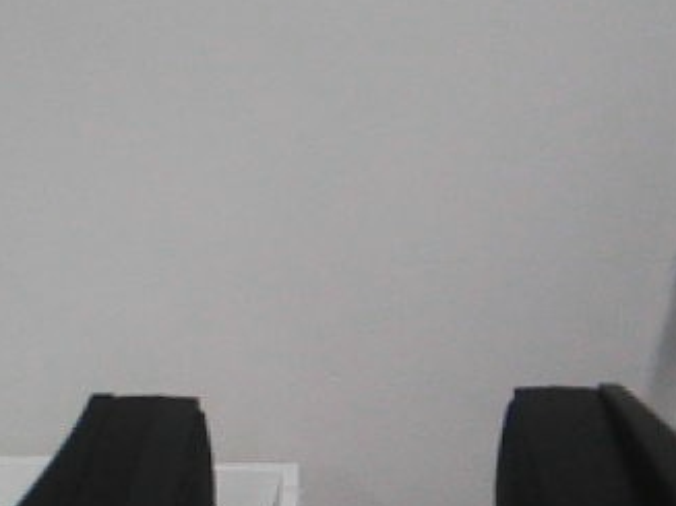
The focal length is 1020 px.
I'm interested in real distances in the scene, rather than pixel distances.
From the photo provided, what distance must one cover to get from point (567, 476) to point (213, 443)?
2.311 feet

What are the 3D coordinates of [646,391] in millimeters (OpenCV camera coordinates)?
(234, 105, 784)

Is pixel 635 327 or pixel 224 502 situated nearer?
pixel 224 502

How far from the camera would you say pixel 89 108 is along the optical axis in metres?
0.73

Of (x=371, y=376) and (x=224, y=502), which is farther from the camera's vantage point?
(x=371, y=376)

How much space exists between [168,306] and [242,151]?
130 mm

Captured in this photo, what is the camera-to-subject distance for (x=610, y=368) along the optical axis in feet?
2.56

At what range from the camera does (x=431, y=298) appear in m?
0.77

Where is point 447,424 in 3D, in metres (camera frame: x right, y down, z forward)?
(0.084, 0.131, 0.791)

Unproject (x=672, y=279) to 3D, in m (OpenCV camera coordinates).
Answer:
(0.250, 0.020, 0.764)

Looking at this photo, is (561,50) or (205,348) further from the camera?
(205,348)

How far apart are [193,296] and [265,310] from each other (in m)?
0.06

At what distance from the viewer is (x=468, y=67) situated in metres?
0.72

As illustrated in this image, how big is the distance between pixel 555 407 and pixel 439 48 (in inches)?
25.06

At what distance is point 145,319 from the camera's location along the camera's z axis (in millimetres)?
770

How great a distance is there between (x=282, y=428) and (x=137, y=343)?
0.417 ft

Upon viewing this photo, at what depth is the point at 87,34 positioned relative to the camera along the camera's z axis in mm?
718

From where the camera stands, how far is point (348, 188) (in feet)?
2.45

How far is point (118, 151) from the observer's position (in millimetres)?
739

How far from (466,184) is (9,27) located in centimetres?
34.3

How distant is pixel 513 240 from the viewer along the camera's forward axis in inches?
29.76
